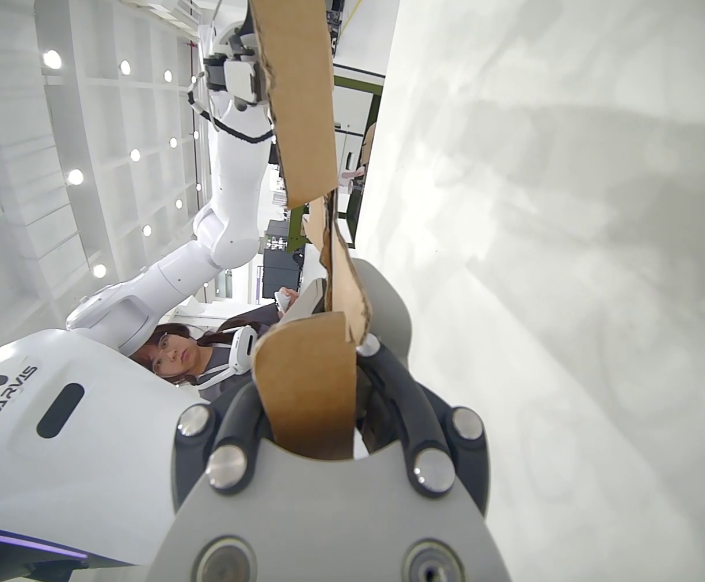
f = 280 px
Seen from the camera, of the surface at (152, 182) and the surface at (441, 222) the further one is the surface at (152, 182).
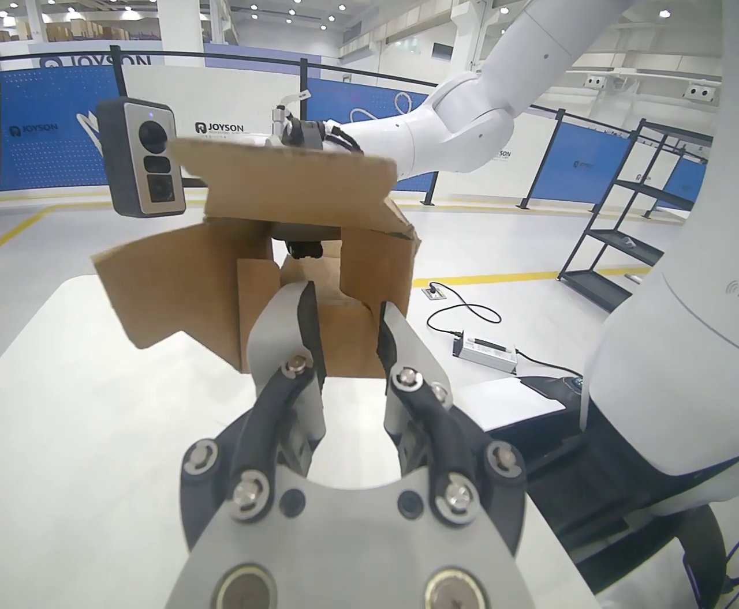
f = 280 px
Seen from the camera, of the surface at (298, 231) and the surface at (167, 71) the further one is the surface at (167, 71).
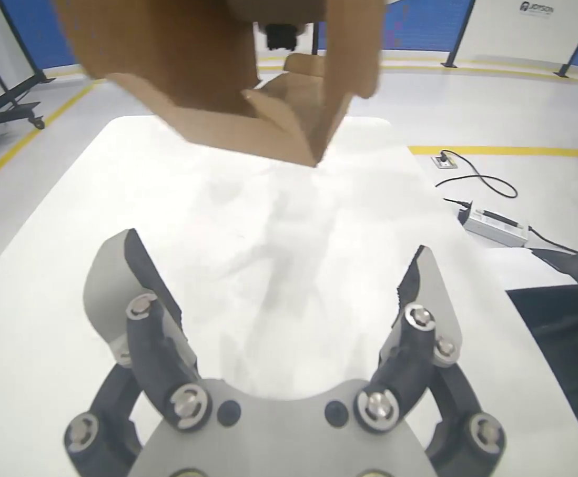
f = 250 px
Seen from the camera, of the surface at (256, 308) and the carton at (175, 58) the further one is the surface at (256, 308).
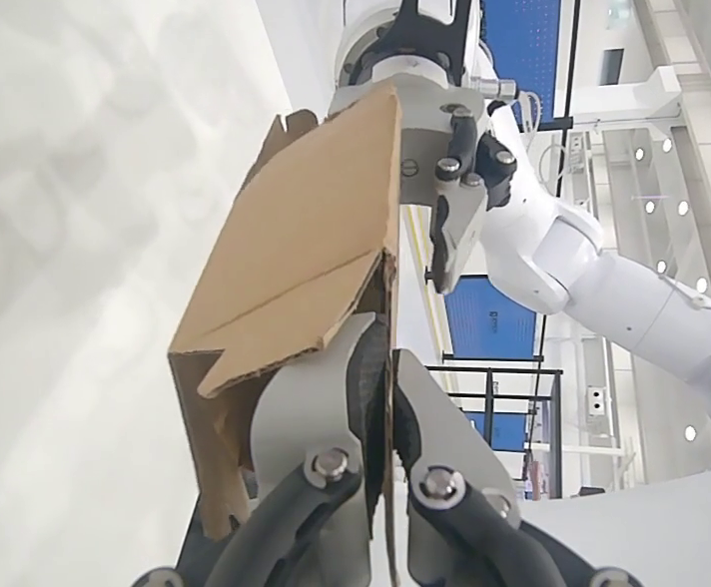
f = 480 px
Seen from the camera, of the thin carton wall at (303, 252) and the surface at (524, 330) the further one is the surface at (524, 330).
